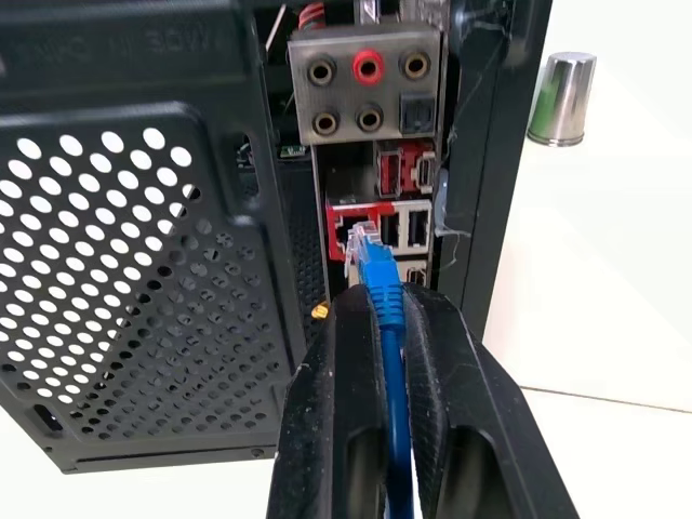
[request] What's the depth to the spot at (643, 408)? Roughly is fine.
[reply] about 8 in
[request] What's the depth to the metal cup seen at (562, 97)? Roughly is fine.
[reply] about 17 in
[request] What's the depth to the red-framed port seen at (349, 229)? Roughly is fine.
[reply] about 5 in
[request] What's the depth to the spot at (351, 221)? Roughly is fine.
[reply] about 5 in
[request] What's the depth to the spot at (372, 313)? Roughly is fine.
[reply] about 3 in
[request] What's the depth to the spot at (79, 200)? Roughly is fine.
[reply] about 5 in
